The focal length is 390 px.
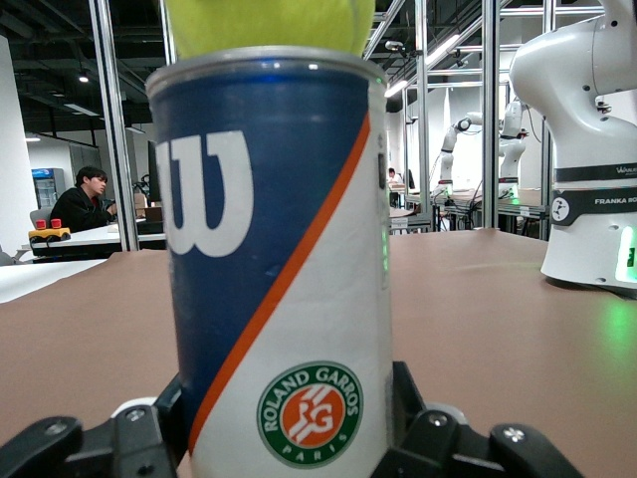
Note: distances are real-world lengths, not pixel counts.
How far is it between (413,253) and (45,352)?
745mm

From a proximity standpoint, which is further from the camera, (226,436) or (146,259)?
(146,259)

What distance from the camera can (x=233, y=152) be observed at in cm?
9.1

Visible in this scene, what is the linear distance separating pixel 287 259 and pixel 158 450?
54 mm

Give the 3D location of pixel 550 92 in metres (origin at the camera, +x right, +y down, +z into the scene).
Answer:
(0.348, -0.230, 0.580)

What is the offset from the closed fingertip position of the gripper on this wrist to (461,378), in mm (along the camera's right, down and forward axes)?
(138, 62, 187)

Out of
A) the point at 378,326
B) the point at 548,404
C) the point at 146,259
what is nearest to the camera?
the point at 378,326

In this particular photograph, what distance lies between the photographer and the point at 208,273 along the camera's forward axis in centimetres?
9.9

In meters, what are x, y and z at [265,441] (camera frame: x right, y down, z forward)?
(-0.015, 0.054, 0.104)

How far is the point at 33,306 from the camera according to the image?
670 millimetres

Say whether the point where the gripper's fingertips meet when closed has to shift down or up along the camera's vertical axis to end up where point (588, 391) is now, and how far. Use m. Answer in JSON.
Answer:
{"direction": "down", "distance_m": 0.061}

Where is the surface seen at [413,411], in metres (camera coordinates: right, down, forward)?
(0.029, 0.053, 0.121)

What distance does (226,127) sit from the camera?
0.298 ft

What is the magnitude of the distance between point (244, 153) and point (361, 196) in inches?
1.26

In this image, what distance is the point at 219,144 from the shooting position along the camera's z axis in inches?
3.61

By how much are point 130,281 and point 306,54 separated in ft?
2.778

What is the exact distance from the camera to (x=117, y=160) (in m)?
1.117

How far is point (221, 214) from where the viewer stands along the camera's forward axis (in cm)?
9.5

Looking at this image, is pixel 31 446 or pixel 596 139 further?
pixel 596 139

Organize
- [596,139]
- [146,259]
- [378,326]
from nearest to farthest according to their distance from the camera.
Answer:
1. [378,326]
2. [596,139]
3. [146,259]

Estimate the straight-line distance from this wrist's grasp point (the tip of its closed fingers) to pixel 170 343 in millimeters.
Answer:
360

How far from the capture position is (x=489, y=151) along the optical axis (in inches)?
48.75

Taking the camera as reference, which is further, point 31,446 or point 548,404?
point 548,404

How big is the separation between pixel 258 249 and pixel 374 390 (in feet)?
0.182

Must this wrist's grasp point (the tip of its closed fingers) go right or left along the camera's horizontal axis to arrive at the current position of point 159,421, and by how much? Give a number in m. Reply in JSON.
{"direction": "left", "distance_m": 0.037}

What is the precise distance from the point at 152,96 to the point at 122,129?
118.9 cm

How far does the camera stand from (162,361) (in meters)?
0.420
